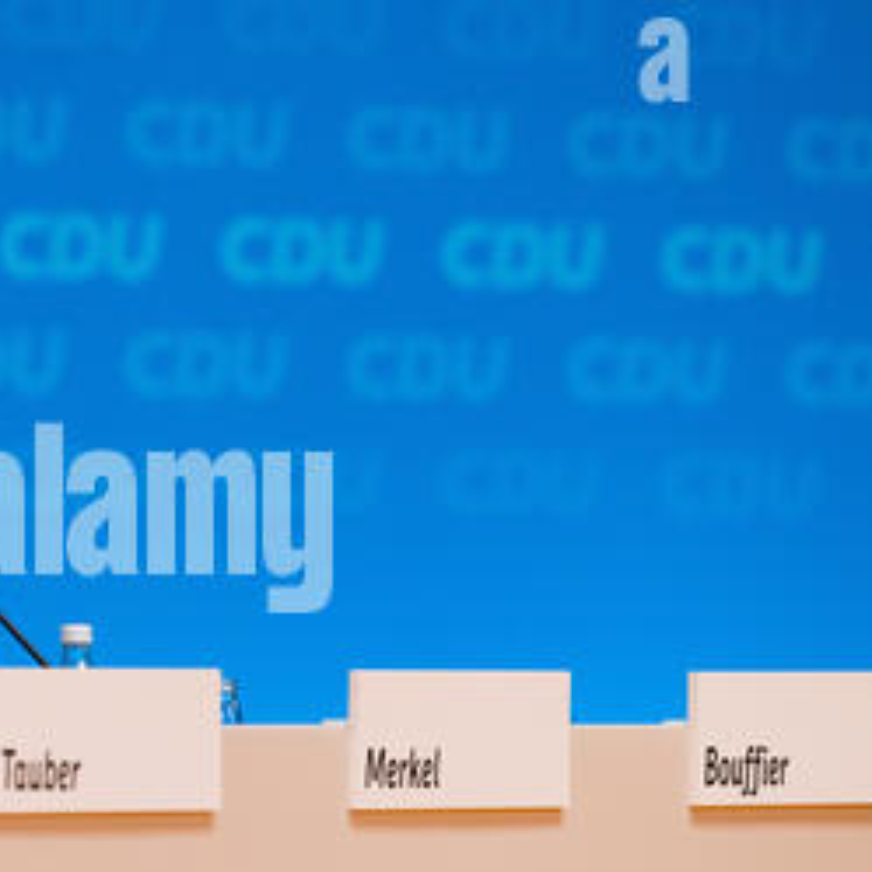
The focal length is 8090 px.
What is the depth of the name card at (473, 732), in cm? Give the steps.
Opposite edges: (349, 740), (570, 740)
Actual size ≈ 27.3 cm
Apparent size = 570 - 349 = 221 px
Depth = focal length · actual size / apparent size = 8090 · 27.3 / 221 = 999.4 cm
